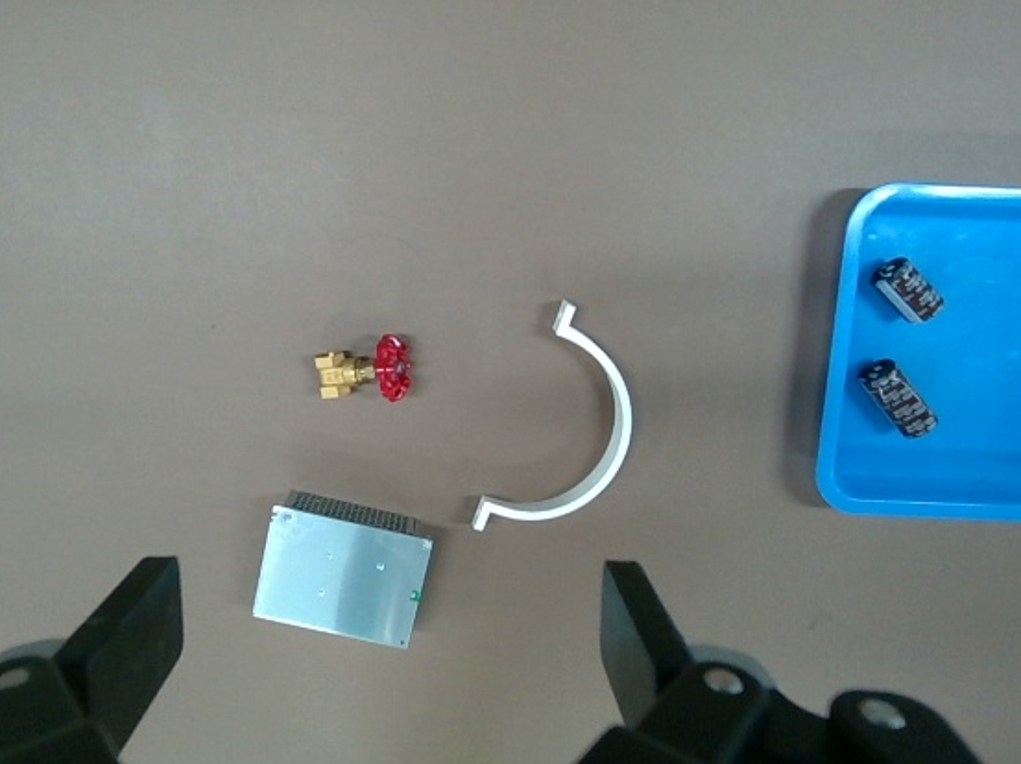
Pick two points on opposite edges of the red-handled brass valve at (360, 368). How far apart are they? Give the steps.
Real size ~ 7.3 cm
Edges: (318, 368), (410, 368)
Size in the image = 410 - 318 = 92 px
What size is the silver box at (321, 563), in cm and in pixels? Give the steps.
Real size ~ 12.8 cm
Edges: (264, 551), (421, 585)
Size in the image = sqrt((421 - 264)**2 + (585 - 551)**2) = 161 px
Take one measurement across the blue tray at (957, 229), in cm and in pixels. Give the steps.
Real size ~ 26.2 cm
Edges: (918, 185), (918, 515)
Size in the image = 515 - 185 = 330 px
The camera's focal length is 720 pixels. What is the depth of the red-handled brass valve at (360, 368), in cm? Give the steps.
Distance = focal length * real size / size in the image = 720 * 7.3 / 92 = 57.1 cm
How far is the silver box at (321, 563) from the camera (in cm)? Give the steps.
Distance = focal length * real size / size in the image = 720 * 12.8 / 161 = 57.2 cm
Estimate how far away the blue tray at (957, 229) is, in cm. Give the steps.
Distance = focal length * real size / size in the image = 720 * 26.2 / 330 = 57.2 cm
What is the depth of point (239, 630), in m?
0.61
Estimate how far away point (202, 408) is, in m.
0.59
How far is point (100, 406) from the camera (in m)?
0.59
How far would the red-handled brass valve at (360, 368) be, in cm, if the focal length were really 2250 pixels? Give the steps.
Distance = focal length * real size / size in the image = 2250 * 7.3 / 92 = 178.5 cm
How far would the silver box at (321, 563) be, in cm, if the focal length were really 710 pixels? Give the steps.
Distance = focal length * real size / size in the image = 710 * 12.8 / 161 = 56.4 cm
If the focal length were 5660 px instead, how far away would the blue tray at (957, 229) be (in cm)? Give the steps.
Distance = focal length * real size / size in the image = 5660 * 26.2 / 330 = 449.4 cm
